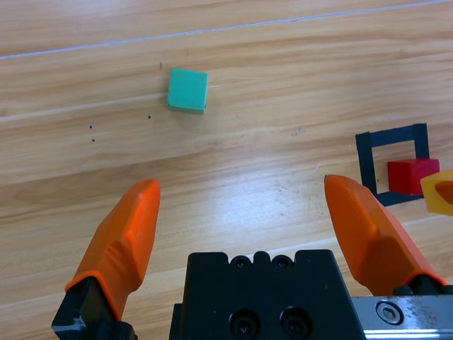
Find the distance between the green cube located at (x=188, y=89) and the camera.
12 in
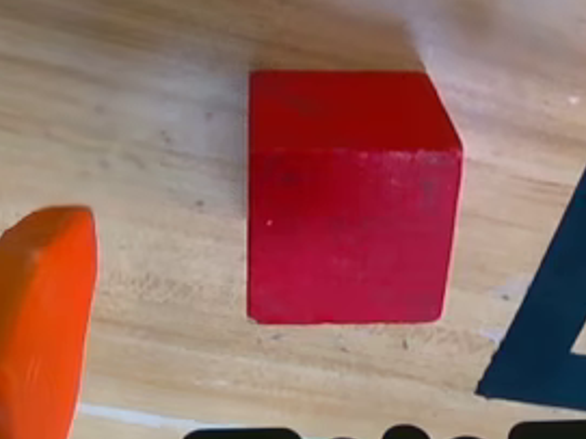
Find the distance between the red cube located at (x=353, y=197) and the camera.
6 in
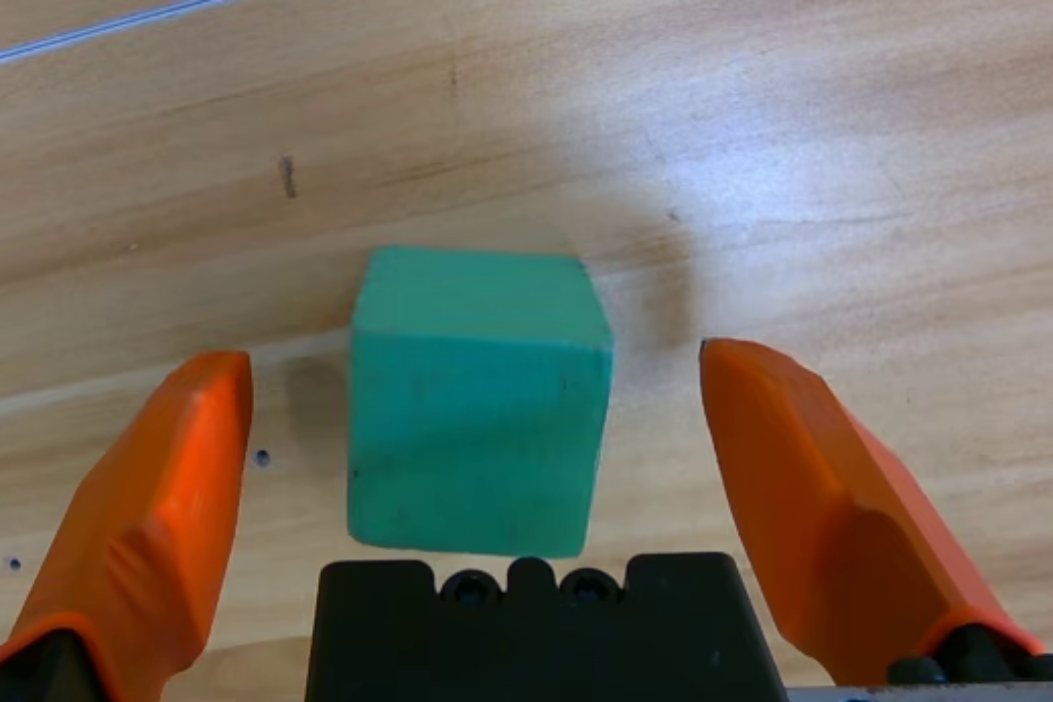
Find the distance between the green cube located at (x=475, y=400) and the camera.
5 in
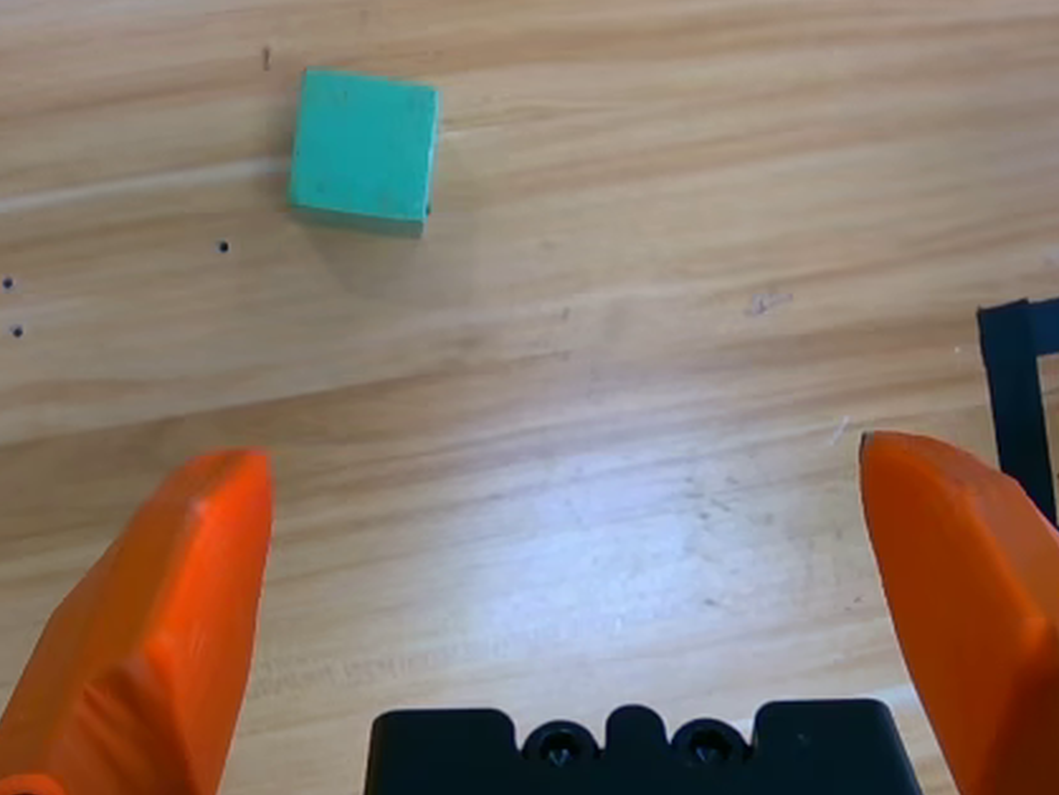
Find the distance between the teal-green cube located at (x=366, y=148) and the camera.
11 in
